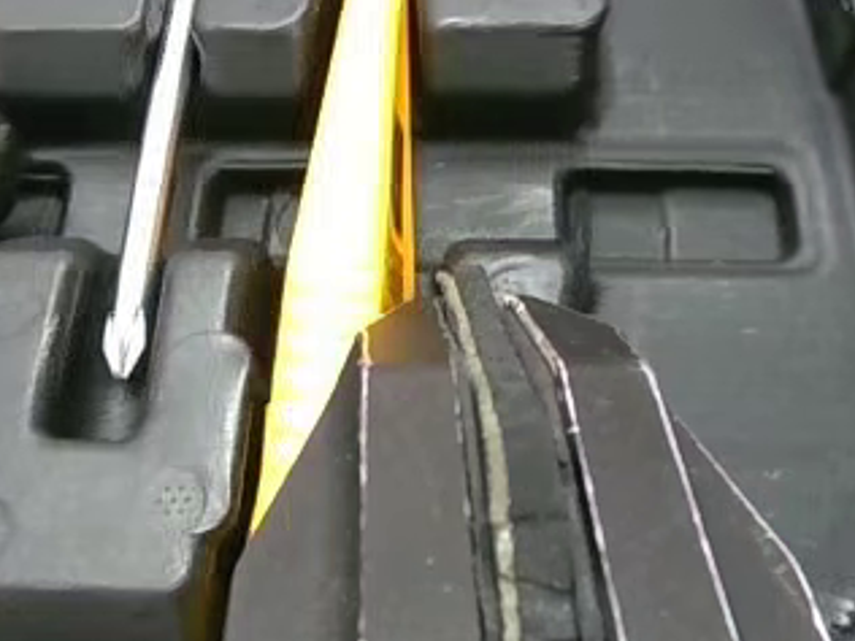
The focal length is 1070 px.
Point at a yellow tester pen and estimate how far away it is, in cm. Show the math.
Position in the image: (353, 247)
Edge pixels: (304, 187), (412, 203)
Size in the image = √((412 - 304)² + (203 - 187)²) = 109 px
Real size ≈ 1.2 cm
Distance = focal length × real size / size in the image = 1070 × 1.2 / 109 = 11.8 cm
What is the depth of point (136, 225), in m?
0.123
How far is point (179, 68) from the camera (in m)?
0.133
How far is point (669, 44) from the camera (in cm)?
14.3
